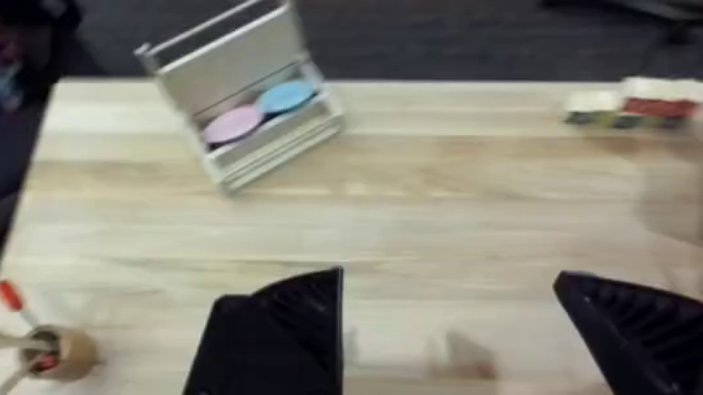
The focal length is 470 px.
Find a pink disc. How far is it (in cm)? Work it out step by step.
Position in the image: (233, 125)
Edges: (206, 138), (259, 112)
Apparent size = sqrt((259 - 206)^2 + (138 - 112)^2) = 59 px
Real size ≈ 7.7 cm
Depth = focal length * real size / apparent size = 470 * 7.7 / 59 = 61.3 cm
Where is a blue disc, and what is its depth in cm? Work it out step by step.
Position in the image: (285, 96)
Edges: (260, 109), (309, 84)
Apparent size = sqrt((309 - 260)^2 + (109 - 84)^2) = 55 px
Real size ≈ 7.4 cm
Depth = focal length * real size / apparent size = 470 * 7.4 / 55 = 63.2 cm
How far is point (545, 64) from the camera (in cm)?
167.1
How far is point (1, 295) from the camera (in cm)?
53.8
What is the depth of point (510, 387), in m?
0.536
